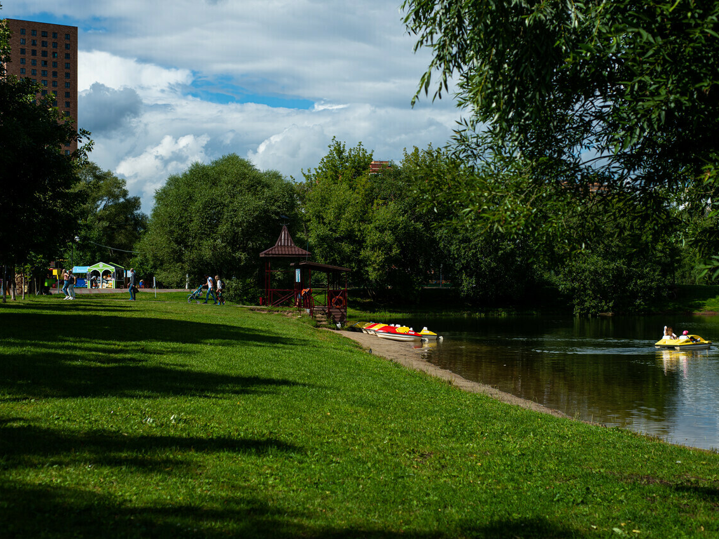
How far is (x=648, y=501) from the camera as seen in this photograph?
802 cm

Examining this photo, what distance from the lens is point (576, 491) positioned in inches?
319

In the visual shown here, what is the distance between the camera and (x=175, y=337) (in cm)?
1849

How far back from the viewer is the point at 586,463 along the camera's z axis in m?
9.84

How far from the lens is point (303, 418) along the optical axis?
10.3m

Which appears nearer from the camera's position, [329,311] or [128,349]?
[128,349]

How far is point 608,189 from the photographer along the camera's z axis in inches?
362

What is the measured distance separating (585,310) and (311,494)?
64.0 meters

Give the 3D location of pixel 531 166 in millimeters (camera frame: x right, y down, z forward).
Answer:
(2604, -1559, 9195)

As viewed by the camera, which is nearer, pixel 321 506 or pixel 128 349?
pixel 321 506

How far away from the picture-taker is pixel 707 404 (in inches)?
758

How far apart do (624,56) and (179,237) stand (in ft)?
183

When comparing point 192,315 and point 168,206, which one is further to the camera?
point 168,206

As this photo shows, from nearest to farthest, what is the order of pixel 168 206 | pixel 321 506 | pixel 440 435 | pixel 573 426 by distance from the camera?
pixel 321 506, pixel 440 435, pixel 573 426, pixel 168 206

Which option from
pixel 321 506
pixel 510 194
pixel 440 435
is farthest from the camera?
pixel 440 435

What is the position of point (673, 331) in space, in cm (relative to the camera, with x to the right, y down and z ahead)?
(2448, 480, 4722)

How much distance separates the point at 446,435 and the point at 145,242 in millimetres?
56958

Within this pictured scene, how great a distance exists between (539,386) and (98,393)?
657 inches

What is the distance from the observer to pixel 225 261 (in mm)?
56454

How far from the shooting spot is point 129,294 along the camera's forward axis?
52845 mm

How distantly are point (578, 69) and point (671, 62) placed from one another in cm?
151

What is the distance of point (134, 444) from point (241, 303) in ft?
152

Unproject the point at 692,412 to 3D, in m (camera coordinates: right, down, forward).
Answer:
(9.85, 4.25, 17.94)
